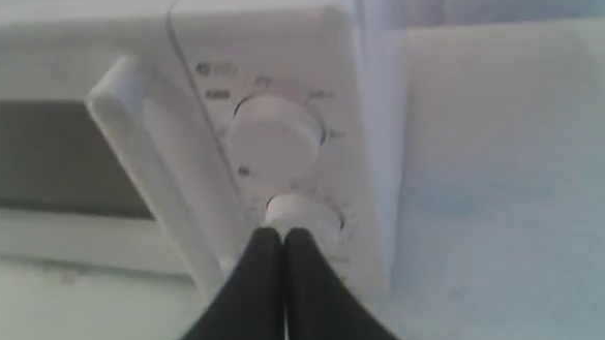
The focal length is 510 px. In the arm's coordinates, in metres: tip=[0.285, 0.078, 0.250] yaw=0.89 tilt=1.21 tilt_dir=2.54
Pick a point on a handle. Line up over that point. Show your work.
Handle: pixel (152, 151)
Going straight down, the gripper lands: below the image
Offset right in the image ~ -0.071 m
Offset up in the image ~ 0.113 m
Image right, in the arm's axes = (cos(yaw), sin(yaw)) = (cos(0.89), sin(0.89)) = (0.629, 0.777)
Image up, in the arm's axes = (-sin(yaw), cos(yaw)) = (-0.777, 0.629)
Move = offset right * image right + offset up * image up = -0.071 * (0.629, 0.777) + 0.113 * (-0.777, 0.629) = (-0.132, 0.016) m
Goal = tip + move = (0.285, 0.078) + (-0.132, 0.016) = (0.153, 0.094) m
Length of the move = sqrt((-0.132)**2 + 0.016**2) = 0.133 m
Lined up already (within 0.02 m)? 0.133 >= 0.02, so no
